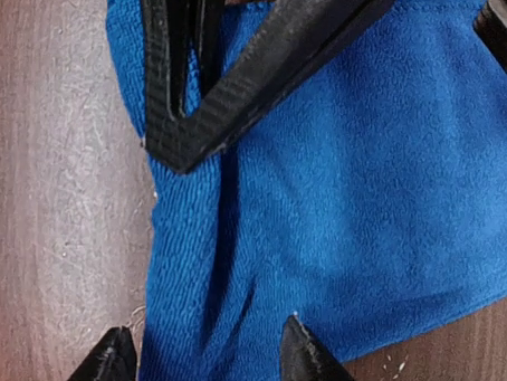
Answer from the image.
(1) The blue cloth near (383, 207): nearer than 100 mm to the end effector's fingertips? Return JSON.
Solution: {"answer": true}
